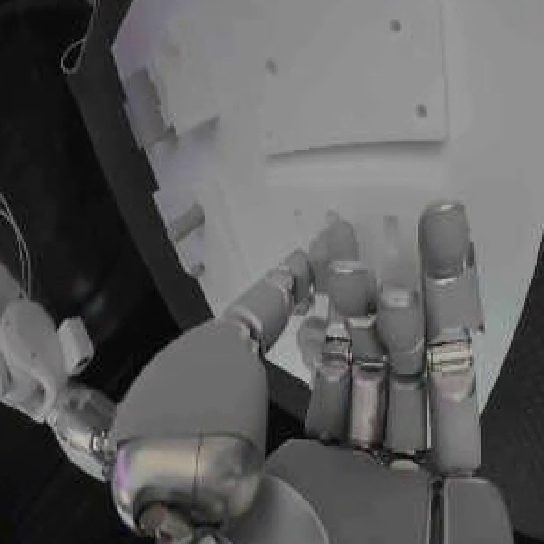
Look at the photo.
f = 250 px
Which sits in front relative to the camera, the surface at (502, 291) or the surface at (98, 123)?
Answer: The surface at (502, 291) is nearer.
What's the distance between the surface at (326, 208) and the surface at (87, 376)? Measure in cm. No need to be exact.
Answer: Best guess: 138 cm.
depth of the surface at (326, 208)
Measure in cm. No need to be exact.
Answer: About 15 cm.
Please report the distance between the lens and the surface at (456, 54). Measure in cm. No need to be exact.
Answer: Maybe 7 cm.
Estimate the distance between the camera and the surface at (391, 28). Measure in cm. No need to be exact.
Answer: Somewhere near 8 cm.
please estimate depth for the surface at (350, 86)
Measure in cm. No need to be exact.
Answer: 10 cm.
How far back from the lens is the surface at (87, 376)? Measure in cm. No need to be exact.
Answer: About 103 cm.
Measure how far the surface at (456, 54) and the surface at (350, 86) are from each other. Measure in cm. No need to be exact.
Answer: Estimated: 5 cm.
